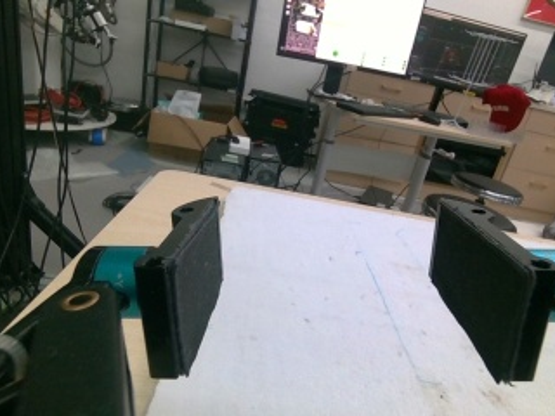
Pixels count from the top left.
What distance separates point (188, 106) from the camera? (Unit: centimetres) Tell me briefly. Close to 261 cm.
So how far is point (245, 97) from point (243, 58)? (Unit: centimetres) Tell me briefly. Close to 32 cm.
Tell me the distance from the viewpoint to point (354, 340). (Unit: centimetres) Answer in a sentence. It's roughly 23 cm from the lens.
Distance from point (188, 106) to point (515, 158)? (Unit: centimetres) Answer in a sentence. The distance is about 245 cm.
